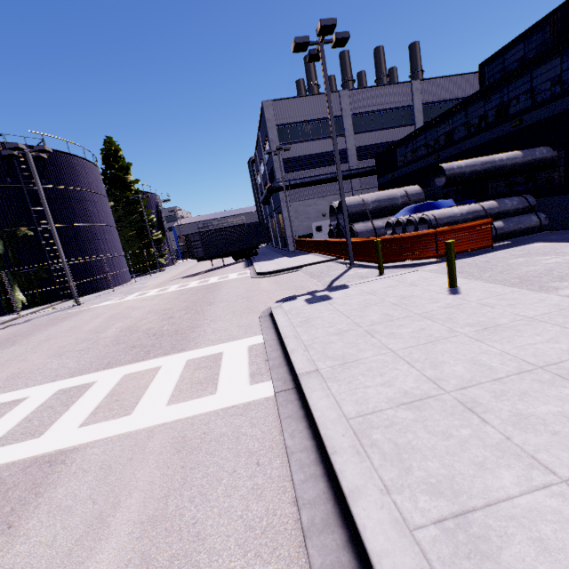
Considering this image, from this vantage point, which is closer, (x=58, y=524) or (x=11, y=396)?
(x=58, y=524)

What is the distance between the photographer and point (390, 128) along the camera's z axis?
1207 inches

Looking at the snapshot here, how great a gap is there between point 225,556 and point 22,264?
89.1 feet

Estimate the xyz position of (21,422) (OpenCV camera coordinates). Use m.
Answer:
(-4.71, 2.48, 5.11)

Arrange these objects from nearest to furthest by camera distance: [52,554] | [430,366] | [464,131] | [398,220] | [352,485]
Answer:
[352,485] < [52,554] < [430,366] < [398,220] < [464,131]

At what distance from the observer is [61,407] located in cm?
539

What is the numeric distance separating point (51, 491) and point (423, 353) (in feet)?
17.0

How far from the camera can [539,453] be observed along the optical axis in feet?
7.85

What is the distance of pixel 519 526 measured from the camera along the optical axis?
75.0 inches

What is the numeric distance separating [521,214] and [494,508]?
1631cm

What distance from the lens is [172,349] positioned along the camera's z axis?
292 inches

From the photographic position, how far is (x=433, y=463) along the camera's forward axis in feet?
8.16

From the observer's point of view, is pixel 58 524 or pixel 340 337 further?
pixel 340 337

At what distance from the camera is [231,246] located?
96.3 feet

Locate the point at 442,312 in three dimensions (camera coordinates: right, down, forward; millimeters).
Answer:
(3218, 571, 5801)

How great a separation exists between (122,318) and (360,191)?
2676 cm

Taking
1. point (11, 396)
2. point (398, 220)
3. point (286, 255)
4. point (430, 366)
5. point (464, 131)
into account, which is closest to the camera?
point (430, 366)

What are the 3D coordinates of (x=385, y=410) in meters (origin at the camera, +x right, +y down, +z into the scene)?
(1.16, 1.44, 3.27)

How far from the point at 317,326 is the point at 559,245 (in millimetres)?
10245

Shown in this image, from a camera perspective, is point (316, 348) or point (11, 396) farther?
point (11, 396)

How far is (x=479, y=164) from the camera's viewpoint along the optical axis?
12305 mm

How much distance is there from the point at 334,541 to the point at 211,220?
77.0 m

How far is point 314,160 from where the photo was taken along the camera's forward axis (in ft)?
98.6
